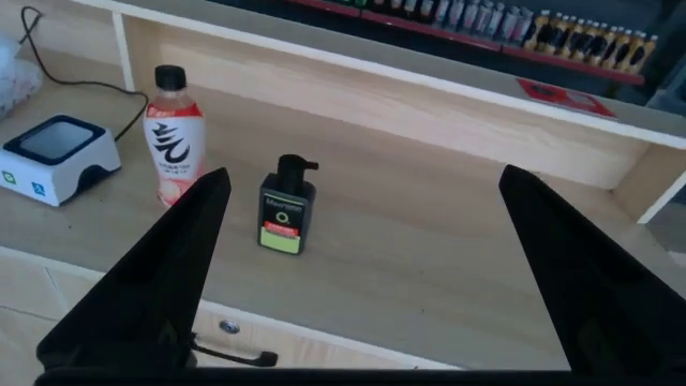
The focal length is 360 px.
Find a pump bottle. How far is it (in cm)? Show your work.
Pixel: (285, 209)
Edge pixels: (259, 197), (312, 208)
Span in pixels = √((312 - 259)² + (208 - 197)²) = 54 px
Real span ≈ 6.4 cm
Depth = focal length × real span / span in pixels = 360 × 6.4 / 54 = 42.7 cm
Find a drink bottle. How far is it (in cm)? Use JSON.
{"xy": [175, 134], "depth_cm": 37.1}
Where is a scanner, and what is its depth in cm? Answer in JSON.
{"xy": [54, 156], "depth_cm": 44.8}
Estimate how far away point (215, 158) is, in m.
0.603
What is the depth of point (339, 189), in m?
0.605
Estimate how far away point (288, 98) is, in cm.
78.0
